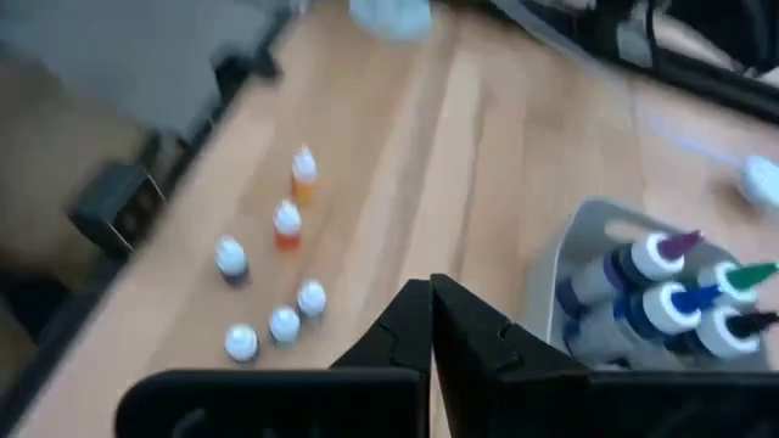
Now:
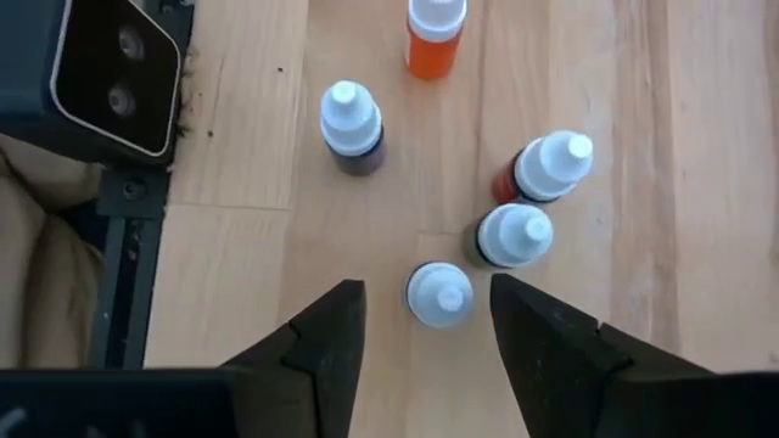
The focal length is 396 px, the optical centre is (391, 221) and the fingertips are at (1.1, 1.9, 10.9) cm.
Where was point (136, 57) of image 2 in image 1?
[145, 208]
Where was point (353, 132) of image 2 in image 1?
[231, 264]
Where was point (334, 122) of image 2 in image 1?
[223, 258]
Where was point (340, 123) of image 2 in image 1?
[225, 259]
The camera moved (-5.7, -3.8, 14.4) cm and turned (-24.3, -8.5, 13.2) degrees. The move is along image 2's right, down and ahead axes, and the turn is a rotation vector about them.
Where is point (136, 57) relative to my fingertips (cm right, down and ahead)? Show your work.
Match in image 1: (145, 208)
Lens distortion: small
Corrected for the turn = (145, 208) rotated by (24.3, 8.5, -13.2) degrees = (189, 90)
Disparity in x = 189 − 136 = 53 px
Pixels from centre = 189 − 391 = -202 px
Depth = (focal length × move right − pixels from centre × move ahead) / disparity = (396 × (-5.7) − (-202) × 14.4) / 53 = (-2257.2 − (-2908.8)) / 53 = 651.6 / 53 = 12.3 cm
Right of the camera = (x − centre x) × depth / focal length = (136 − 391) × 12.3 / 396 = -7.9 cm
Down from the camera = (y − centre y) × depth / focal length = (57 − 221) × 12.3 / 396 = -5.1 cm
Offset = (right, down, depth) − fingertips = (-7.9, -5.1, 12.3) − (1.1, 1.9, 10.9) = (-9.0, -7.0, 1.4) cm
Is that point where the fingertips would close? no
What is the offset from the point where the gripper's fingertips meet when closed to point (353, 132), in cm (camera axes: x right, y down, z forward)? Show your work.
Match in image 1: (231, 264)
Lens distortion: small
Corrected for the turn = (231, 264) rotated by (24.3, 8.5, -13.2) degrees = (287, 124)
Disparity in x = 287 − 353 = -66 px
Pixels from centre = 287 − 391 = -104 px
Depth = (focal length × move right − pixels from centre × move ahead) / disparity = (396 × (-5.7) − (-104) × 14.4) / (-66) = (-2257.2 − (-1497.6)) / (-66) = -759.6 / (-66) = 11.5 cm
Right of the camera = (x − centre x) × depth / focal length = (353 − 391) × 11.5 / 396 = -1.1 cm
Down from the camera = (y − centre y) × depth / focal length = (132 − 221) × 11.5 / 396 = -2.6 cm
Offset = (right, down, depth) − fingertips = (-1.1, -2.6, 11.5) − (1.1, 1.9, 10.9) = (-2.2, -4.5, 0.6) cm
Is that point where the fingertips would close? no
